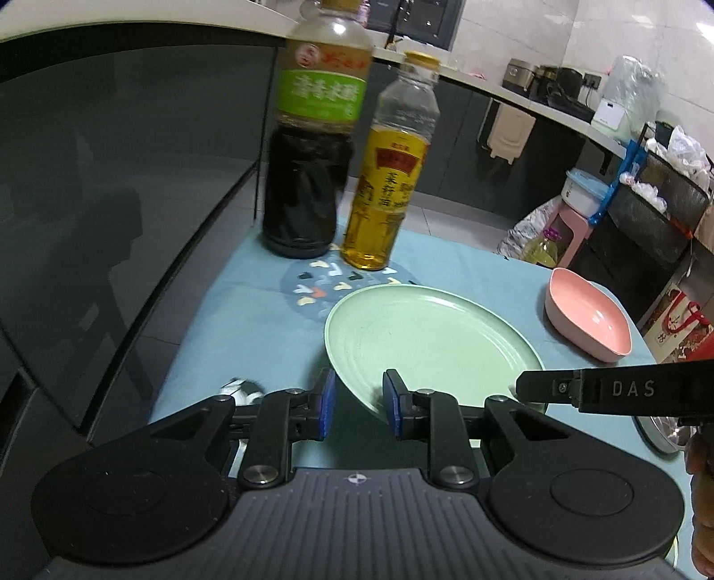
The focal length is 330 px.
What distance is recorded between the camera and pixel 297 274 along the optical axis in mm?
319

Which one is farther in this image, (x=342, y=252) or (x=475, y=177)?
(x=475, y=177)

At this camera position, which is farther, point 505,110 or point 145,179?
point 505,110

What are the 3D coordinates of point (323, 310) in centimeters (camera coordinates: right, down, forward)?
(-2.8, 1.0, 28.9)

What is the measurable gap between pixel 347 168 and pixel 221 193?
1.227 ft

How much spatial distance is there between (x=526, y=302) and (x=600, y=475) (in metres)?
0.360

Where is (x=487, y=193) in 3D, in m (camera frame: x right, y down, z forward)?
(0.710, -0.575, 1.653)

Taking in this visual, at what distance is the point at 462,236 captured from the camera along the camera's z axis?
1643mm

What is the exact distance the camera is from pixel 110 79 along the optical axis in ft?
0.559

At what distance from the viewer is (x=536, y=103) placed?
3.954 ft

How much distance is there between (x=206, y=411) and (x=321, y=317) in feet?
0.643

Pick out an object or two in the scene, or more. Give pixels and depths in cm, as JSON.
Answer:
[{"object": "oil bottle", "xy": [388, 178], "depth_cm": 28.0}, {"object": "green plate", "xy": [428, 343], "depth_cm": 20.8}, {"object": "dark sauce bottle", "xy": [312, 147], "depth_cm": 26.5}, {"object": "patterned mat", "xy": [312, 285], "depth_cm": 31.1}, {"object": "table", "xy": [250, 321], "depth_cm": 26.1}]

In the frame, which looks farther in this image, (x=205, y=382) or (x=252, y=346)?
(x=252, y=346)

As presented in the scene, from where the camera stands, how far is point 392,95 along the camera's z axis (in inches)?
9.49

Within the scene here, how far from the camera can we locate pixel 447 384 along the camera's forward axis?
18.2cm

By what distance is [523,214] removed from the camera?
5.612ft

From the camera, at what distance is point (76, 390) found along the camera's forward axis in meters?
0.220

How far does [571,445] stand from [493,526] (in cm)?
3.2
